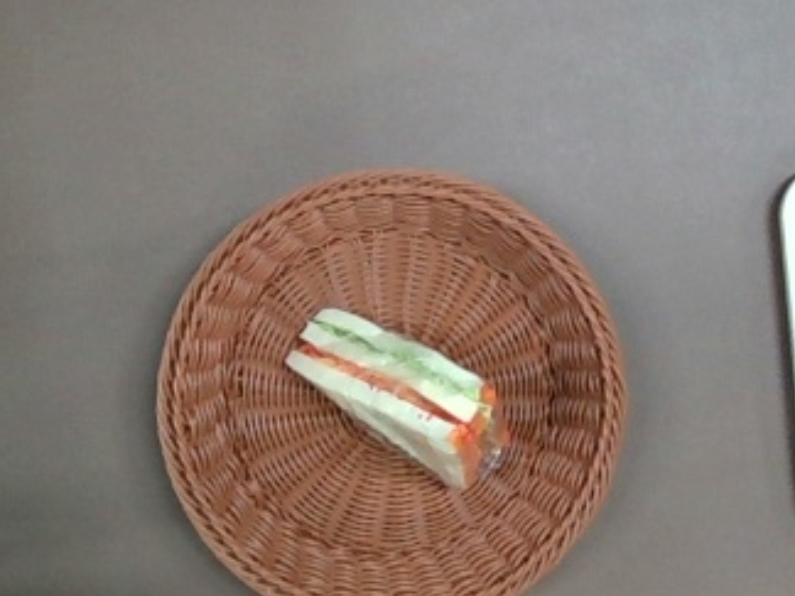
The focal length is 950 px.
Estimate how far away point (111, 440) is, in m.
0.644
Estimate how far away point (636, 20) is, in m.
0.640
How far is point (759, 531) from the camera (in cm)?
68.1
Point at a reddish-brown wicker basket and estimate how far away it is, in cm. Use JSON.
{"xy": [315, 508], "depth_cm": 64.3}
